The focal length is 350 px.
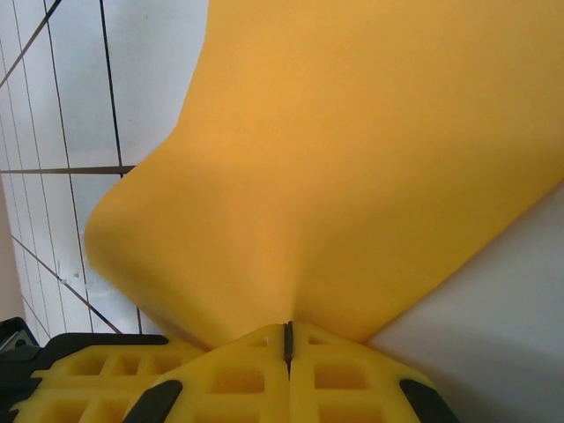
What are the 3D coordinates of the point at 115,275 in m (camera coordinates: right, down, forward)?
(-0.077, 0.028, 0.161)

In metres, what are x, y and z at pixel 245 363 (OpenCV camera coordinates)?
(-0.007, 0.030, 0.070)

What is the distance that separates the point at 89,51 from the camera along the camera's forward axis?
180 millimetres

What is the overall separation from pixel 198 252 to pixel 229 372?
0.195ft

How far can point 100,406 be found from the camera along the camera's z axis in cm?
9.4

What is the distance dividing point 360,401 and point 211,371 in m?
0.029

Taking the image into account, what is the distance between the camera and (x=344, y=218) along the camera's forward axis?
0.080 meters

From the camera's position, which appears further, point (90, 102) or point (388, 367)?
point (90, 102)

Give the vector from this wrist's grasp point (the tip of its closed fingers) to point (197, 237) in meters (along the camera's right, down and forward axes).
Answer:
(-0.032, -0.027, 0.030)

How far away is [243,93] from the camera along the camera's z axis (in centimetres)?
9.6

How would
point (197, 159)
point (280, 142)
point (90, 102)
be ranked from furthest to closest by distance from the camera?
point (90, 102), point (197, 159), point (280, 142)

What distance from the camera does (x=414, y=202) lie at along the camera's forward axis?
68 millimetres

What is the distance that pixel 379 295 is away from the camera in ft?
0.253

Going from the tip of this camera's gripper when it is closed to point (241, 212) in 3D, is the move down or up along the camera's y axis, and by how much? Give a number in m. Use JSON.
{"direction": "up", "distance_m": 0.035}

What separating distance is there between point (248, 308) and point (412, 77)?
80 millimetres

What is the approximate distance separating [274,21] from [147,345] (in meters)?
0.110

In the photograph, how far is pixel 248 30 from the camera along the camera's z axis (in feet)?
0.293

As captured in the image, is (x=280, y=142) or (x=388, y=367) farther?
(x=280, y=142)

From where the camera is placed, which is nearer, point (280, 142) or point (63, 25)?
point (280, 142)

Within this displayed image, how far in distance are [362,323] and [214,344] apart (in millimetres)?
64

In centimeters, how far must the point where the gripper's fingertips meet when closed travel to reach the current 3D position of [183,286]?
5.6

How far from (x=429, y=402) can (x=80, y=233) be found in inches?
10.00

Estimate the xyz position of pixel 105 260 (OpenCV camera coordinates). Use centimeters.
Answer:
(-8.4, 2.1, 16.5)

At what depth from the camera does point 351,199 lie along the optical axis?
78mm

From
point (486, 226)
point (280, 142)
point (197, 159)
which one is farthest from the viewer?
point (197, 159)

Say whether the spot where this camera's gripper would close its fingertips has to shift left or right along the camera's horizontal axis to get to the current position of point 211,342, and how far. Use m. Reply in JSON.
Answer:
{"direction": "left", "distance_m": 0.027}

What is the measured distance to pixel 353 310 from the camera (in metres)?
0.083
